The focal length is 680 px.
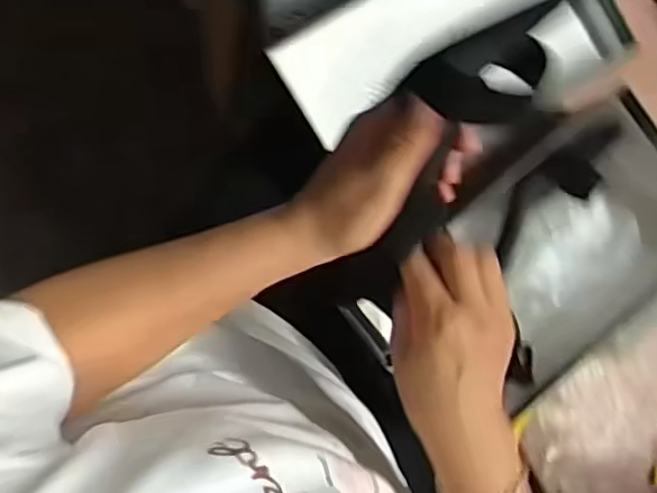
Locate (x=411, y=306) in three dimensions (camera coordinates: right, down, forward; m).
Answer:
(0.049, 0.035, 0.401)

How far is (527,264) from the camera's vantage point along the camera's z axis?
1.978 ft

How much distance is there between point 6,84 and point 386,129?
0.754 metres

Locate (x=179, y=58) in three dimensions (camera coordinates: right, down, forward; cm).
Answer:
(-19.2, -24.1, 86.7)

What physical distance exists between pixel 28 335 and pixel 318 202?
166 mm

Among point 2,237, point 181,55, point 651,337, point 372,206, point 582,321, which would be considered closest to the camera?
point 372,206

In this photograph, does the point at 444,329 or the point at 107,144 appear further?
the point at 107,144

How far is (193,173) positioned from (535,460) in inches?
21.63

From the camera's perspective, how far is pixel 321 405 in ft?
1.650

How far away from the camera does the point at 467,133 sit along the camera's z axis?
1.302ft

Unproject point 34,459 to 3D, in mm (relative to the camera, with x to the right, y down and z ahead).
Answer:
(-112, 81, 254)

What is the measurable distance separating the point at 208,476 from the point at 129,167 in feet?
2.319

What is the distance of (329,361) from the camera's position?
58.7cm

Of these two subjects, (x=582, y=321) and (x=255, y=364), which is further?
(x=582, y=321)

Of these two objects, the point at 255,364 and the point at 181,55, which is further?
the point at 181,55

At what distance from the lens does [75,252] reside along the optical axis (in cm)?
96.3

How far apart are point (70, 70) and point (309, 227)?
2.160 ft

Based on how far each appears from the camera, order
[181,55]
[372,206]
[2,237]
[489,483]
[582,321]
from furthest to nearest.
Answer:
[2,237], [181,55], [582,321], [489,483], [372,206]

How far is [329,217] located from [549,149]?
261mm

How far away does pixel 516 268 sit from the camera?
61.0 centimetres

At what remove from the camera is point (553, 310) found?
1.955ft

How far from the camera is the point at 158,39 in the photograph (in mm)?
861

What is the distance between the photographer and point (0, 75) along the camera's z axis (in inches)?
36.00
